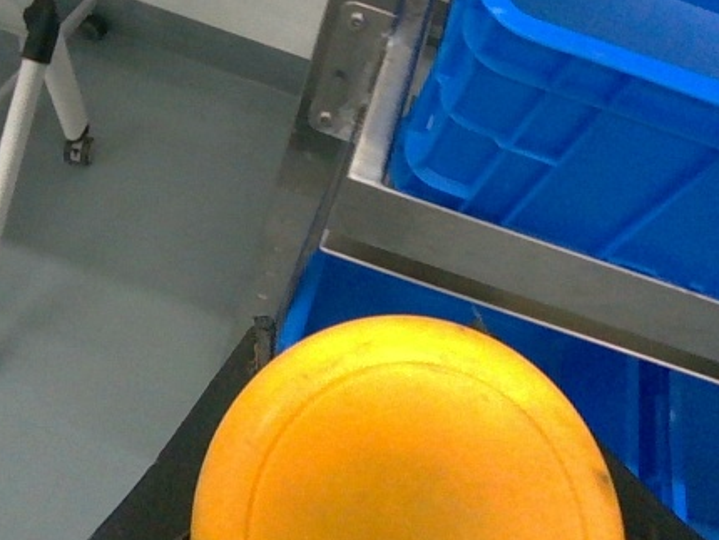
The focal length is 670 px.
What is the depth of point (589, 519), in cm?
6.3
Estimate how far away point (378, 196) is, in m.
0.409
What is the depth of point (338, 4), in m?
0.476
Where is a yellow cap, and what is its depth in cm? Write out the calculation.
Pixel: (400, 448)
Edge pixels: (209, 448), (597, 448)
Size in the image = 597 - 209 = 388 px
Actual size ≈ 4.0 cm
Distance = focal length * actual size / size in the image = 670 * 4.0 / 388 = 6.9 cm
